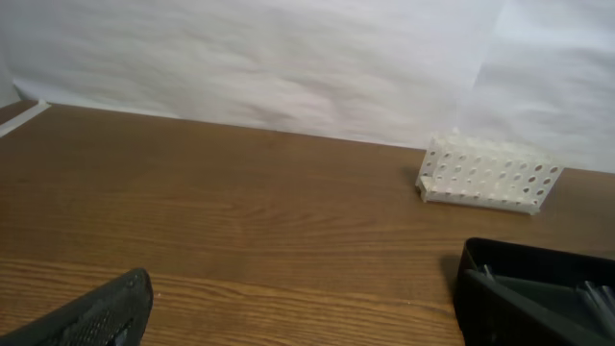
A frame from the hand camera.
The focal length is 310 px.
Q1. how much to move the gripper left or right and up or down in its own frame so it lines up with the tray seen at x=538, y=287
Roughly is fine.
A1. Right by 25 cm, down by 19 cm

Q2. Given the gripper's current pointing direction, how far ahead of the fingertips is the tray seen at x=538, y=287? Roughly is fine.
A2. Approx. 19 cm

